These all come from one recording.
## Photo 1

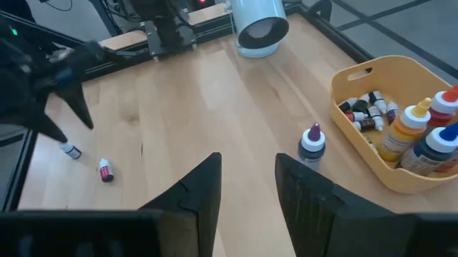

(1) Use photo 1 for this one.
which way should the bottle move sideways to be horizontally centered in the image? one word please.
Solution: left
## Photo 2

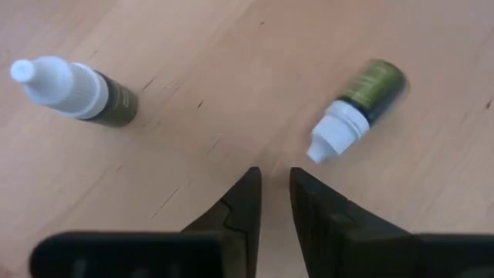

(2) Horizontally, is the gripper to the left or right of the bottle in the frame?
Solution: right
